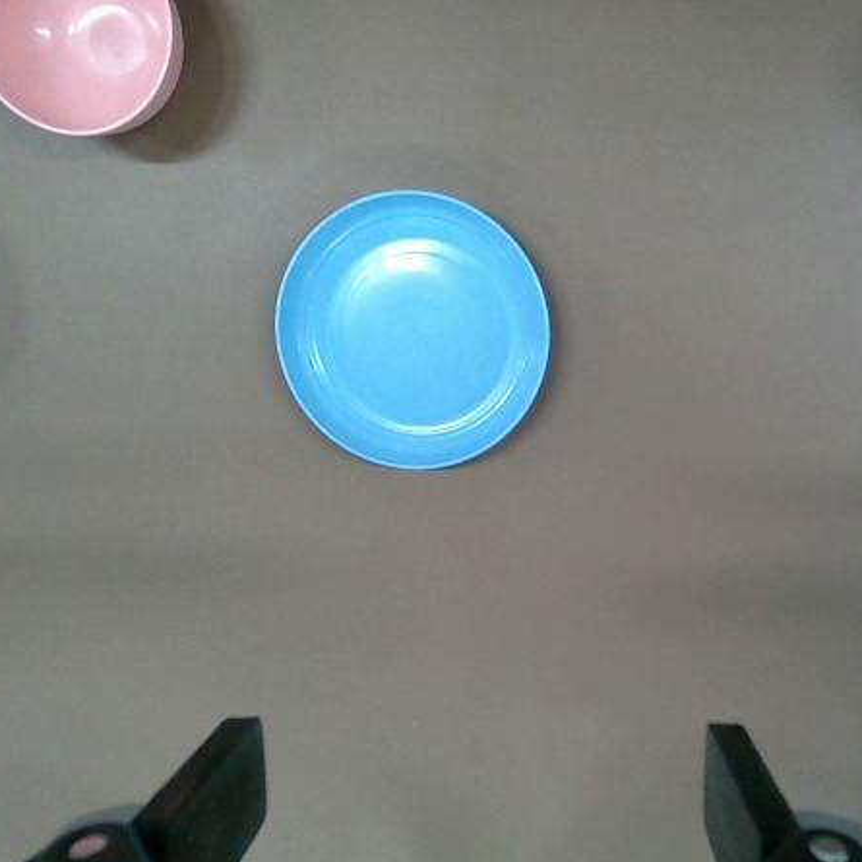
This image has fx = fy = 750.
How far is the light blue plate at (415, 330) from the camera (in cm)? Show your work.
True span ≈ 20.1 cm
Opposite edges: (412, 190), (412, 469)
Apparent span = 469 − 190 = 279 px
Depth = focal length × true span ÷ apparent span = 750 × 20.1 ÷ 279 = 54.0 cm
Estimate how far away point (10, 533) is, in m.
0.608
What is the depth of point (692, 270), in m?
0.548
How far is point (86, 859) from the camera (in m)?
0.101
